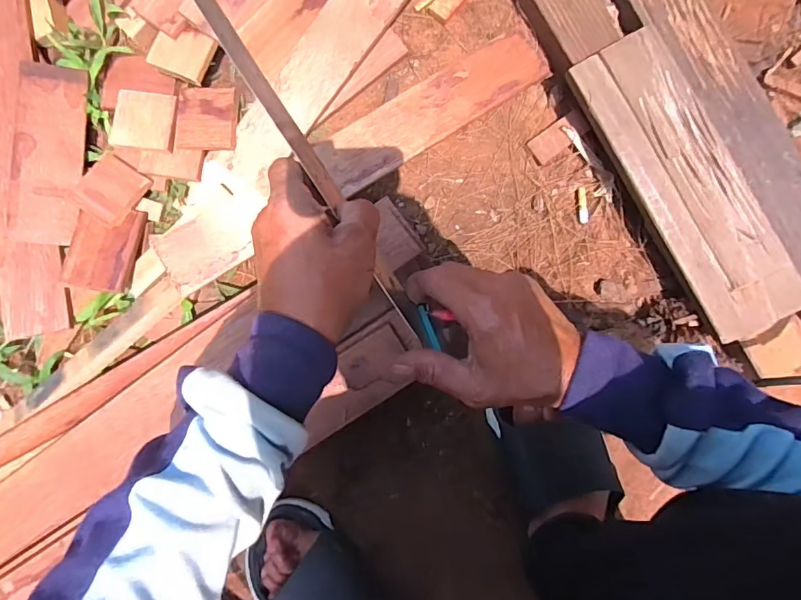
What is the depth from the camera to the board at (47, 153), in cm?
51.3
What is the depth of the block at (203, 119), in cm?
50.1
